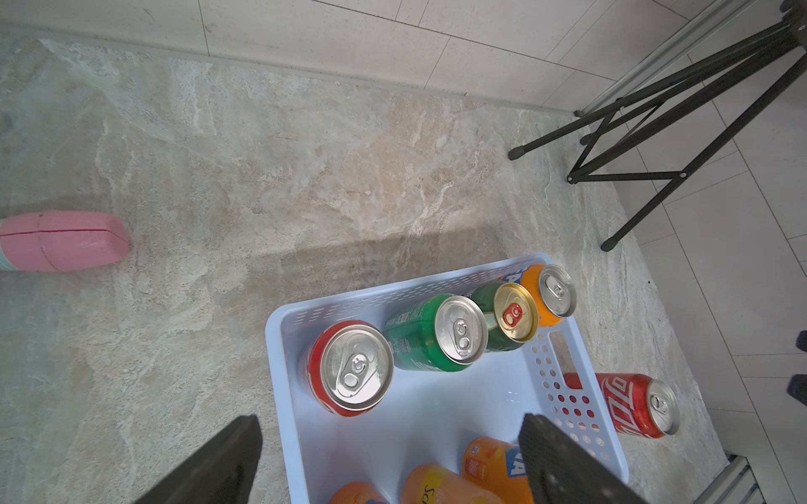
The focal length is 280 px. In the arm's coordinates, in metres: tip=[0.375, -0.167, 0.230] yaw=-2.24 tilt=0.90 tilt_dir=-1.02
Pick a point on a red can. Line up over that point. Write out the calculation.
Red can: at (351, 368)
Going straight down, the gripper lands at: (331, 402)
Offset right in the image: about 0.012 m
Offset up in the image: about 0.019 m
Image right, in the arm's axes = (cos(yaw), sin(yaw)) = (cos(-2.24), sin(-2.24)) = (-0.620, -0.784)
Image up, in the arm's axes = (-sin(yaw), cos(yaw)) = (0.784, -0.620)
Move = offset right * image right + offset up * image up = 0.012 * (-0.620, -0.784) + 0.019 * (0.784, -0.620) = (0.007, -0.021) m
Goal = tip + move = (0.375, -0.167) + (0.007, -0.021) = (0.382, -0.188) m
Distance to move = sqrt(0.007^2 + (-0.021)^2) = 0.022 m
Lined up to begin with (within 0.02 m)? 0.022 >= 0.02, so no
